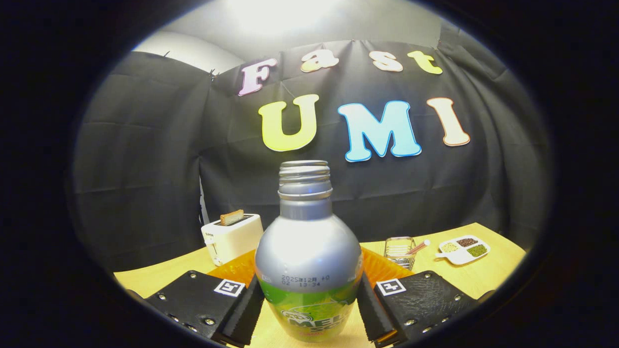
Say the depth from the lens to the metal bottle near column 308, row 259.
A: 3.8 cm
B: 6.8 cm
B: 6.8 cm
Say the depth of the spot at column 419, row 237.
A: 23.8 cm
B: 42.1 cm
B: 42.1 cm
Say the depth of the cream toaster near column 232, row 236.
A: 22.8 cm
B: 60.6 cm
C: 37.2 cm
C: 37.2 cm
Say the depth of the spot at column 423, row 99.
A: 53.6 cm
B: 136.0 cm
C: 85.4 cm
A: 53.6 cm
